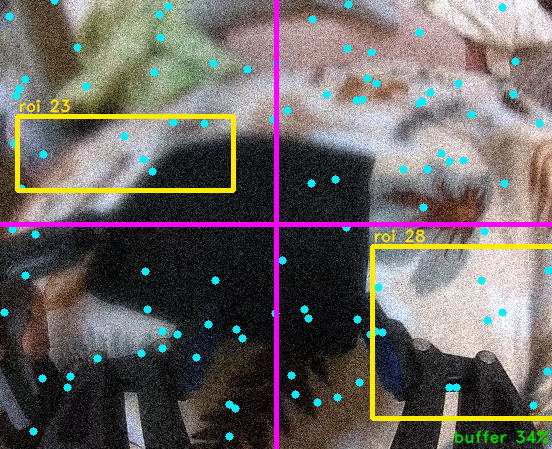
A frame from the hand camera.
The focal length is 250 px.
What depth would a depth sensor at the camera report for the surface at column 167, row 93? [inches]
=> about 19.5 in
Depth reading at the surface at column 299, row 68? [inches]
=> about 19.4 in
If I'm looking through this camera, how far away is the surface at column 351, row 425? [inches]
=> about 3.8 in
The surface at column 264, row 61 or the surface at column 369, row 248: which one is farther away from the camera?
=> the surface at column 264, row 61
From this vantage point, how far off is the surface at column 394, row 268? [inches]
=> about 6.0 in
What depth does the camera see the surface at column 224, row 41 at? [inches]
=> about 21.1 in
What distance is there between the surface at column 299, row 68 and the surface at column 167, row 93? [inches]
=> about 12.6 in
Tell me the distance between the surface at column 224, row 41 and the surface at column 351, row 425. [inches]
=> about 30.5 in
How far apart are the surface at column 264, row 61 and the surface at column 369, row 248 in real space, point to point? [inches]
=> about 23.2 in
